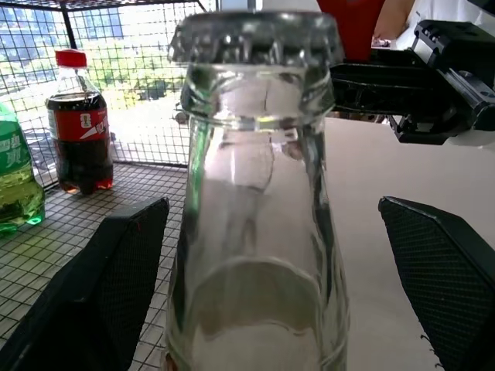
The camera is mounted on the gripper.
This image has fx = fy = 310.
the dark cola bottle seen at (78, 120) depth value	331 millimeters
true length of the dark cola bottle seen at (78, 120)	162 millimeters
